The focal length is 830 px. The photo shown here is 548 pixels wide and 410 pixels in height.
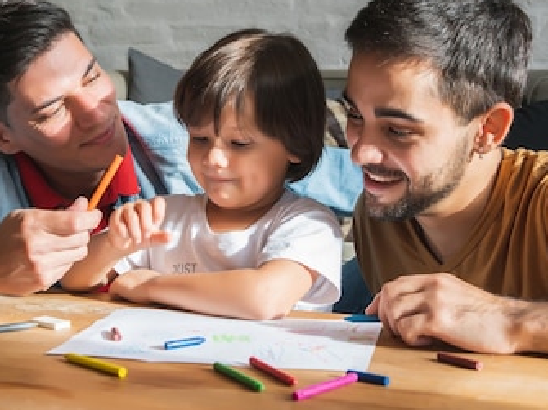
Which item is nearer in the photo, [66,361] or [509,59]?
[66,361]

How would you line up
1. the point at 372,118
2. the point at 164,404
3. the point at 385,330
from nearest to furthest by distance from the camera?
the point at 164,404
the point at 385,330
the point at 372,118

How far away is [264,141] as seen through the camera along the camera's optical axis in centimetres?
125

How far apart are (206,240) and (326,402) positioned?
0.61 metres

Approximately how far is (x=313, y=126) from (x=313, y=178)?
11.5 inches

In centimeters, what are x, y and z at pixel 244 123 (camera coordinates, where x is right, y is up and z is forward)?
(-4, 12, 124)

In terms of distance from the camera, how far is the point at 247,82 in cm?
125

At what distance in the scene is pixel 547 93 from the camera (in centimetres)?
212

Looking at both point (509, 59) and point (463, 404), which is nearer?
point (463, 404)

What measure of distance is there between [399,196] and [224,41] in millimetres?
401

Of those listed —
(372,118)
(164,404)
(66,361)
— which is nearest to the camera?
(164,404)

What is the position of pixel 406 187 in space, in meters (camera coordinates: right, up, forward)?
(0.18, 0.03, 1.14)

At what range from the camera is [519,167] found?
4.02 feet

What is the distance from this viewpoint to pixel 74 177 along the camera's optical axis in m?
1.62

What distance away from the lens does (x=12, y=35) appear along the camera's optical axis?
4.86 ft

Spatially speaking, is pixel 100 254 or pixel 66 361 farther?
pixel 100 254

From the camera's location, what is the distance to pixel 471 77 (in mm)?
1162

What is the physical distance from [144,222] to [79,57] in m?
0.53

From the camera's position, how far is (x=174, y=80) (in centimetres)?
235

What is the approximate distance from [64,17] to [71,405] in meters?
1.05

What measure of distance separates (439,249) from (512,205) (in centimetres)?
14

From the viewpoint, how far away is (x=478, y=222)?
122 centimetres

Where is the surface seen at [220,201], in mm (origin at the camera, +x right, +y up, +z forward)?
(-82, 5, 1257)
